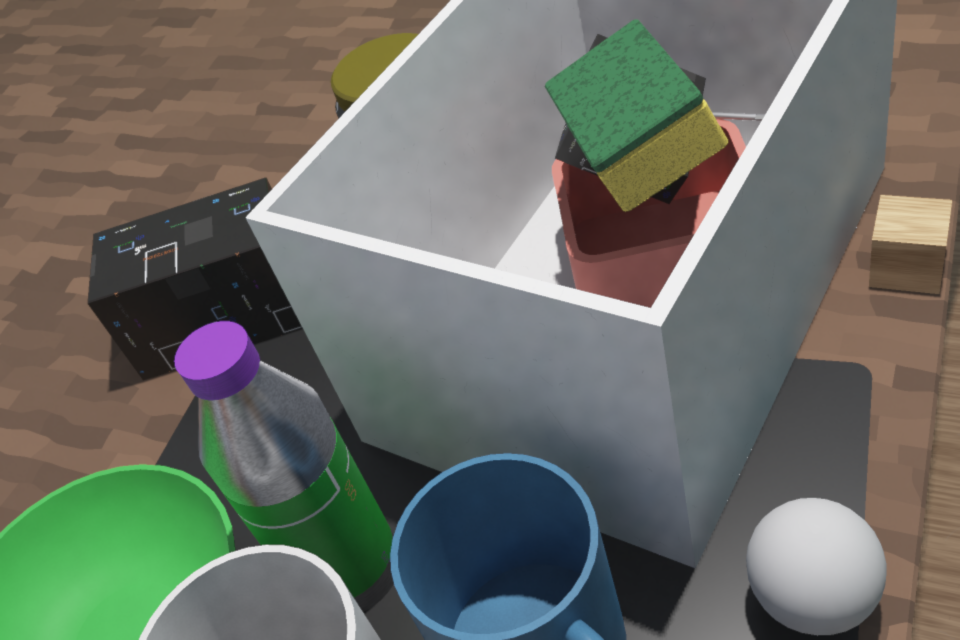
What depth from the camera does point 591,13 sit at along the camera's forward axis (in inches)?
25.55

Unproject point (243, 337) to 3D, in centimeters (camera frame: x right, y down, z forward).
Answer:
(-9.3, 0.7, 39.8)

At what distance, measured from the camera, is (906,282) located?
555 millimetres

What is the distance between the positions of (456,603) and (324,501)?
0.283 ft

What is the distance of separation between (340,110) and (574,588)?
365 millimetres

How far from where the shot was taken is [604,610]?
16.08 inches

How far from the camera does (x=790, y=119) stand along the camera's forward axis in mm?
429

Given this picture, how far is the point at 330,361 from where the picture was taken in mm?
517

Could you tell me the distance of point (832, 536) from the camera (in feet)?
1.344

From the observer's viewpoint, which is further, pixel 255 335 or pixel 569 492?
pixel 255 335

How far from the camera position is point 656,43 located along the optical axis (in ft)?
1.617

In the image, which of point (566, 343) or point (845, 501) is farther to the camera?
point (845, 501)

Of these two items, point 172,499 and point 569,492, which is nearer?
point 569,492

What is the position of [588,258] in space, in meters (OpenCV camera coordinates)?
(0.059, -0.033, 0.548)

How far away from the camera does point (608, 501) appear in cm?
47.1

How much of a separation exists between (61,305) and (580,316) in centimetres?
48.2

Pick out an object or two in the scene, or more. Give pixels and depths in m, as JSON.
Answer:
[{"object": "ball", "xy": [816, 566], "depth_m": 0.406}, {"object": "bottle", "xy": [284, 460], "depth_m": 0.414}]

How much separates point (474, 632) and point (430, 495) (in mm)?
87
